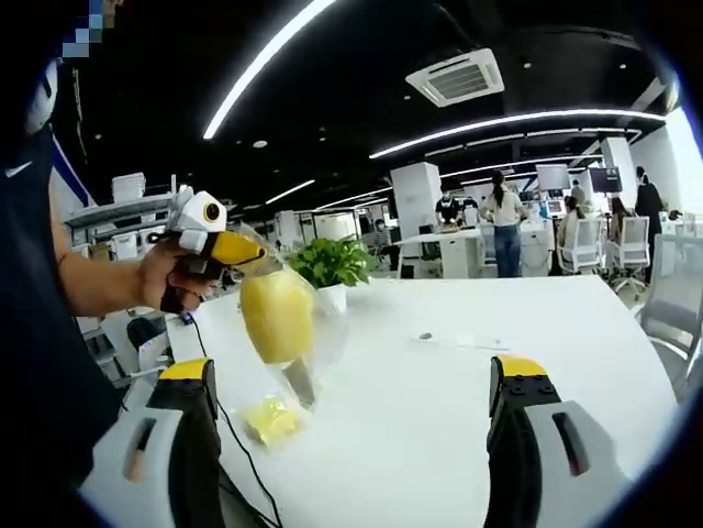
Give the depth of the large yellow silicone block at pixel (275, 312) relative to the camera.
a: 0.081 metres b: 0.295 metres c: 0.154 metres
c: 0.154 metres
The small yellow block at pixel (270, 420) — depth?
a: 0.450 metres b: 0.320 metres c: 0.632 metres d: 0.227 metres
b: 0.320 metres
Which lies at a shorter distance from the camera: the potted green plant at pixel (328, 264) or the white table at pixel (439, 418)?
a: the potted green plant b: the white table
b: the white table
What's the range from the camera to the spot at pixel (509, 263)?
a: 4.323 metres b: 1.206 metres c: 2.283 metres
c: 2.283 metres
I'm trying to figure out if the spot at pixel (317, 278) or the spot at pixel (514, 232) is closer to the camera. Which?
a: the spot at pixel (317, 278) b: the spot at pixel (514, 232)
a: the spot at pixel (317, 278)
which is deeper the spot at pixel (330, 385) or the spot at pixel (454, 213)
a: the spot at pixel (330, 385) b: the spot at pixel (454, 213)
b: the spot at pixel (454, 213)
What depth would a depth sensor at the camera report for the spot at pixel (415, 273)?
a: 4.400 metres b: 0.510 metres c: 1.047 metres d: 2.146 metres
a: 4.400 metres
